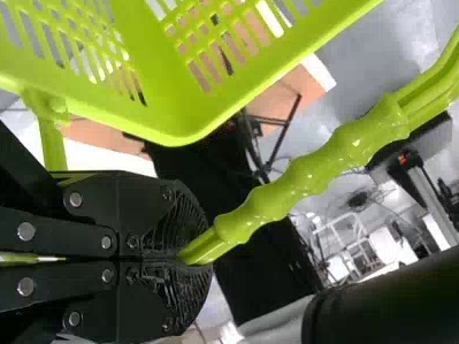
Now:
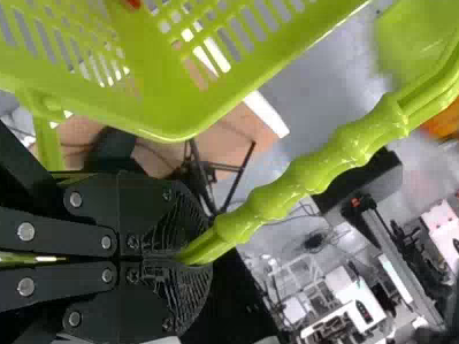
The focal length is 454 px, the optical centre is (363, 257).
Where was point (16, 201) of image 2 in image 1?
on the gripper
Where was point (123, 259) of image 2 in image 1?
on the gripper
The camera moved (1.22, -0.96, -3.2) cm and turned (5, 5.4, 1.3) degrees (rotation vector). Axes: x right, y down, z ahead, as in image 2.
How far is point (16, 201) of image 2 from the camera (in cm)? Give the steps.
Same point in image 1: it moves with the camera, so can't triangulate
Estimated depth ≈ 13.8 cm
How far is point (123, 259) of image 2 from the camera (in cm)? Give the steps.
Same point in image 1: it moves with the camera, so can't triangulate
Estimated depth ≈ 17.2 cm
